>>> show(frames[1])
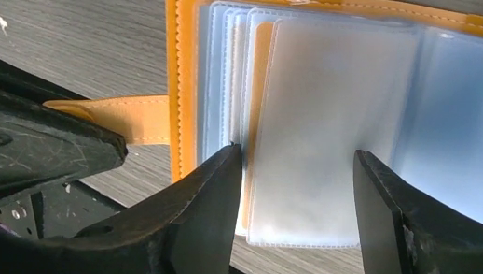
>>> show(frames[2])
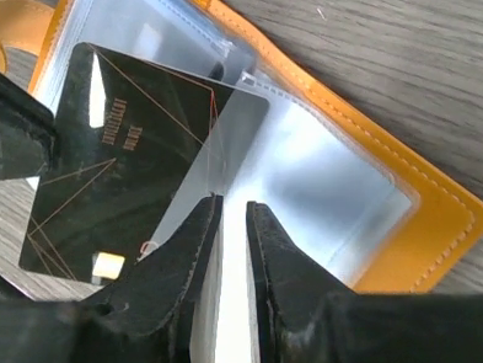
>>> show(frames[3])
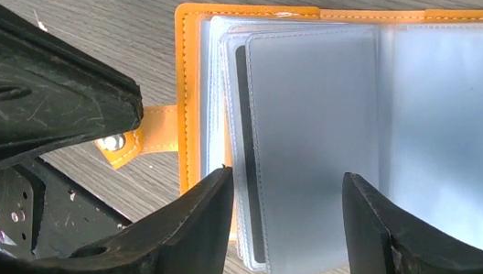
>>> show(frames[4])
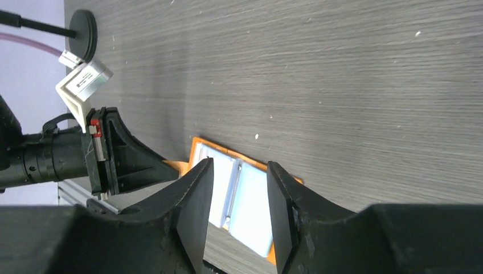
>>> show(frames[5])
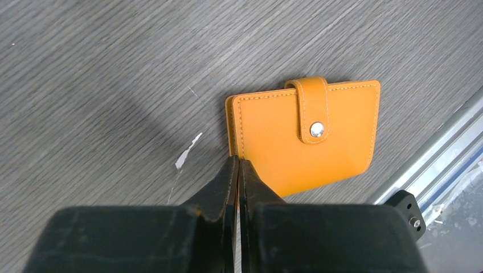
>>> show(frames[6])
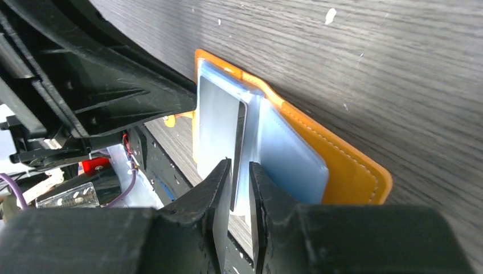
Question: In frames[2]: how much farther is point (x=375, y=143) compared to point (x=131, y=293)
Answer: Point (x=375, y=143) is farther by 0.061 m.

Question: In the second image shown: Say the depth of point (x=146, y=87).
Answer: Depth: 0.141 m.

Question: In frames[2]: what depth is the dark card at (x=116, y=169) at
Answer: Somewhere near 0.148 m.

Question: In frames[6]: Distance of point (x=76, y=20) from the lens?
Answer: Its depth is about 0.150 m.

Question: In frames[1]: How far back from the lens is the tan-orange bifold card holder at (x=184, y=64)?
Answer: 0.139 m from the camera.

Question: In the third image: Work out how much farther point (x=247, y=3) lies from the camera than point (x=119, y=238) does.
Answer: Around 0.100 m, I think.

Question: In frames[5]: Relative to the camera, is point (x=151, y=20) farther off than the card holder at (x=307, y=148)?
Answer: No

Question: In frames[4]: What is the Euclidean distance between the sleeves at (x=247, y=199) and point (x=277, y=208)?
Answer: Just about 0.194 m.

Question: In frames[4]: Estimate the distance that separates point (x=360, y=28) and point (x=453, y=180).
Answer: About 0.143 m apart.

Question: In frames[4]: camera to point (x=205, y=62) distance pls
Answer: Depth: 0.325 m.

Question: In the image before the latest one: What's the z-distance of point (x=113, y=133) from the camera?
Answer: Its depth is about 0.135 m.

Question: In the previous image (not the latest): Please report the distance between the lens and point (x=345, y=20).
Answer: 0.168 m or so.

